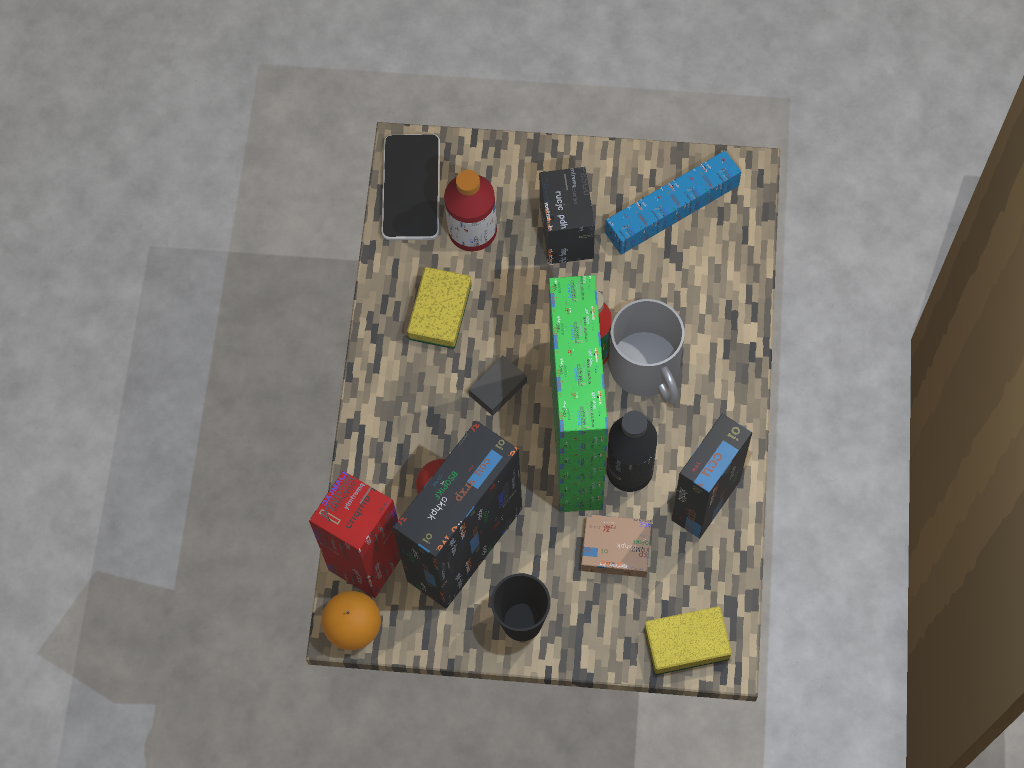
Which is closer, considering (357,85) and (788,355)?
(788,355)

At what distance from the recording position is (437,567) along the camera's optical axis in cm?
216.8

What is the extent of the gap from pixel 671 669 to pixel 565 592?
16.2 cm

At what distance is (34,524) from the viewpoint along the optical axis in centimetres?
304.2

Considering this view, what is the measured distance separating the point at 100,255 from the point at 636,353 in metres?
1.166

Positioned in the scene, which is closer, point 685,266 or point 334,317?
point 685,266

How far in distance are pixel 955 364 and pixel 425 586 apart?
87.6 centimetres

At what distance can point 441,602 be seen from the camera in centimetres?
231.8

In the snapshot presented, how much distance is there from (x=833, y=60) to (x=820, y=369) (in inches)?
23.16

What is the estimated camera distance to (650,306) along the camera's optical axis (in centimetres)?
238.7

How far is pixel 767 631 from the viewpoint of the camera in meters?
2.947

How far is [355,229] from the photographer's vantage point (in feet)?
10.587

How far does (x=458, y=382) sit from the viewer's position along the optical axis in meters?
2.446

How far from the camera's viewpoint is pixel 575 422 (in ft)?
6.940

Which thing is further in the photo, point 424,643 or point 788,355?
point 788,355

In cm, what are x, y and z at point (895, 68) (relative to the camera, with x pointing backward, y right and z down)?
(-331.9, 67.0, -55.1)

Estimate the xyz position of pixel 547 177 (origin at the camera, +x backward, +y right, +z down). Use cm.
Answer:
(-244.5, 4.6, -26.6)
